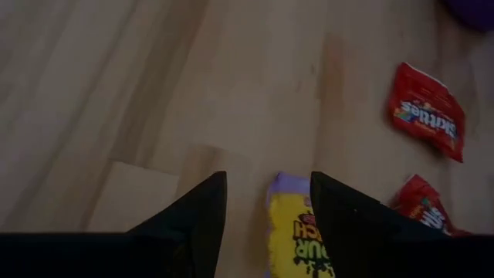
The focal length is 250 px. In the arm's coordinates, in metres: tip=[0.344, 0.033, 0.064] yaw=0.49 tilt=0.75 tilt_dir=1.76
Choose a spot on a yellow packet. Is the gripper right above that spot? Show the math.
Yellow packet: pixel (297, 235)
Spot straight below the gripper: (238, 202)
Error right in the picture ≈ 0.033 m
Error up in the picture ≈ -0.021 m
Picture right, in the arm's axes = (cos(yaw), sin(yaw)) = (cos(0.49), sin(0.49)) = (0.882, 0.471)
Picture up, in the arm's axes = (-sin(yaw), cos(yaw)) = (-0.471, 0.882)
Move = error right × picture right + error up × picture up = 0.033 × (0.882, 0.471) + (-0.021) × (-0.471, 0.882) = (0.039, -0.003) m
Target = tip + move = (0.344, 0.033) + (0.039, -0.003) = (0.383, 0.030) m
Length of the move = √(0.039² + (-0.003)²) = 0.039 m
Lined up (within 0.02 m)? 0.039 ≥ 0.02, so no
